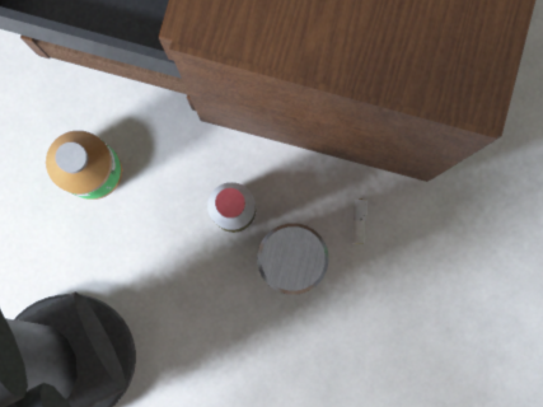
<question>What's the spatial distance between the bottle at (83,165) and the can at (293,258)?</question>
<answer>Estimated: 23.0 centimeters.</answer>
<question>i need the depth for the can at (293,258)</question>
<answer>Somewhere near 112.0 centimeters.</answer>
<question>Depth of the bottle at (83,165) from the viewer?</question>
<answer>That's 110.2 centimeters.</answer>
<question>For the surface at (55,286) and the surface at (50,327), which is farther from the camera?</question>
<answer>The more distant is the surface at (55,286).</answer>
